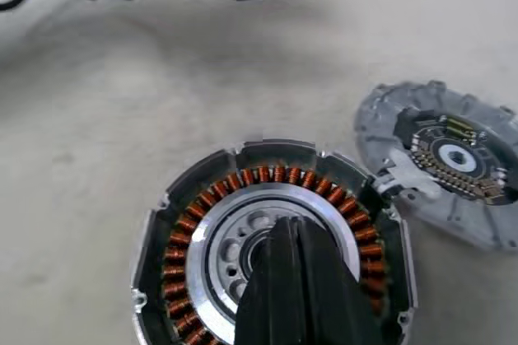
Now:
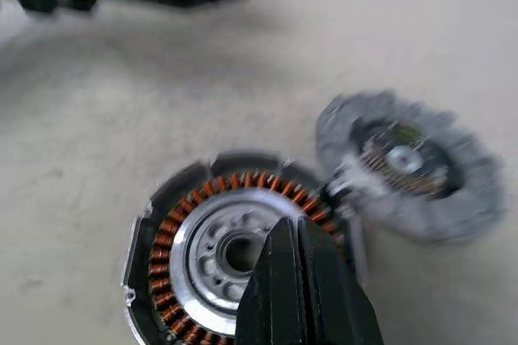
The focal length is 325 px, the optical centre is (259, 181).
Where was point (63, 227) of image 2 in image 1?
[72, 218]
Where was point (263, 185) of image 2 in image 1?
[295, 181]
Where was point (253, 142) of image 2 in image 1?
[281, 134]
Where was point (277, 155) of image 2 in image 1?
[311, 148]
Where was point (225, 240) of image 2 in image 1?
[251, 240]
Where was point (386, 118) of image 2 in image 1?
[435, 111]
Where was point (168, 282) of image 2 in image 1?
[183, 287]
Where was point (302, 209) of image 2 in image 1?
[339, 209]
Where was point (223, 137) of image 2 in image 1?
[248, 127]
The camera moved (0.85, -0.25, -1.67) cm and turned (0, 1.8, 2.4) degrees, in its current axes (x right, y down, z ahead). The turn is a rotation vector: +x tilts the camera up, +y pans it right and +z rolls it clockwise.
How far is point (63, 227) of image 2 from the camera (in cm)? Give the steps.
Match in image 1: (72, 218)
Lens distortion: small
Without the rotation = (72, 218) rotated by (0, -1.8, -2.4) degrees = (60, 227)
Parallax in x = 60 − 63 = -3 px, too small to triangulate
Depth by eye ≈ 15.8 cm
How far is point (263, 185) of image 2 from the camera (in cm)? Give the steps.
Match in image 1: (295, 181)
Lens distortion: small
Without the rotation = (295, 181) rotated by (0, -1.8, -2.4) degrees = (285, 180)
Parallax in x = 285 − 263 = 22 px
Pixels from centre = 285 − 259 = 26 px
Depth = (focal length × move right − pixels from centre × move ahead) ÷ parallax = (325 × 0.85 − 26 × (-1.67)) ÷ 22 = (276.25 − (-43.42)) ÷ 22 = 319.67 ÷ 22 = 14.5 cm
